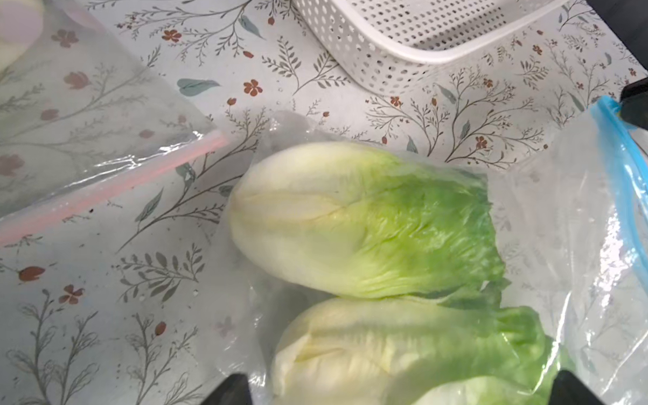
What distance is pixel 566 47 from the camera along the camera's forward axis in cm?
47.7

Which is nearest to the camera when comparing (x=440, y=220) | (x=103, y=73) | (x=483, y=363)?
(x=483, y=363)

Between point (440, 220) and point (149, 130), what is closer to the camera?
point (440, 220)

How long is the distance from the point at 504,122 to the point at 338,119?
20.5cm

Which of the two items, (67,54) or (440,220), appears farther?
(67,54)

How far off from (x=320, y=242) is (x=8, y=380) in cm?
18.9

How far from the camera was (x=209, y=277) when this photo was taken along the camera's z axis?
284 mm

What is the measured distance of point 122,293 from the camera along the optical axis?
0.272 m

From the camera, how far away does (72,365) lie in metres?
0.255

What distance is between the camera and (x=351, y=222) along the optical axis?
21.1 cm

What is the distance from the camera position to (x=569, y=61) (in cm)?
46.7

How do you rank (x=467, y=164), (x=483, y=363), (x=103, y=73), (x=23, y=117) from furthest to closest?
(x=467, y=164), (x=103, y=73), (x=23, y=117), (x=483, y=363)

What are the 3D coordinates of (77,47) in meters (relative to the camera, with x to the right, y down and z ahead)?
(-0.191, -0.118, 0.333)

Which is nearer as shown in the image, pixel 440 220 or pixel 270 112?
pixel 440 220

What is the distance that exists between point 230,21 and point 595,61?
518 millimetres

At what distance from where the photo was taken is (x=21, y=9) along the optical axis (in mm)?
273

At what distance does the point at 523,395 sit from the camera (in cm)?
17.8

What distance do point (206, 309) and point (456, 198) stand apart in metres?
0.186

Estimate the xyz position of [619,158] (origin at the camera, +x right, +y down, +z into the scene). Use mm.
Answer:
(183, -26, 192)

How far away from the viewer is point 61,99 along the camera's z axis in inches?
12.37

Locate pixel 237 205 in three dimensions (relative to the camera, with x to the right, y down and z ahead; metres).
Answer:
(-0.046, 0.001, 0.221)

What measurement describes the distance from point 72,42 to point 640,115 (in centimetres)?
42.6

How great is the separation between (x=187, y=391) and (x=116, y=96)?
0.707 feet
